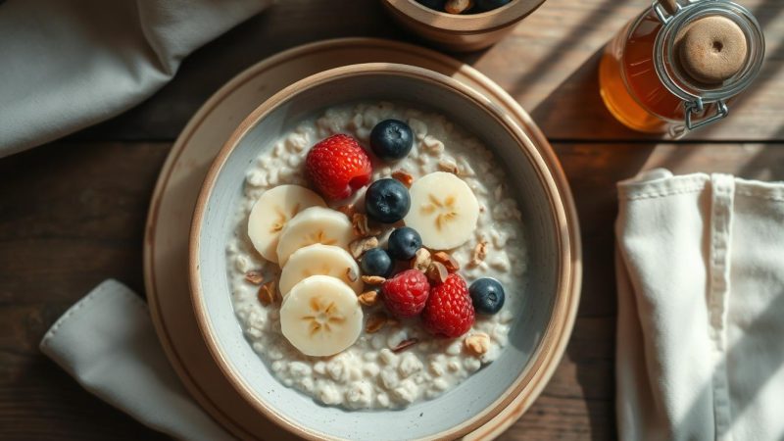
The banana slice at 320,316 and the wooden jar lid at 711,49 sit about 178 millimeters from each other.
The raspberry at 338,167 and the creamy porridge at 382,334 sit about 68 millimeters from each other.
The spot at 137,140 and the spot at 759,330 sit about 266 millimeters from each other.
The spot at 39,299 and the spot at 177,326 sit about 67 millimeters from each other.
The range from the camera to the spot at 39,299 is 457 millimeters.
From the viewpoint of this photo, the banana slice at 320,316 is 412 millimeters away.
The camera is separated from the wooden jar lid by 412 millimeters.
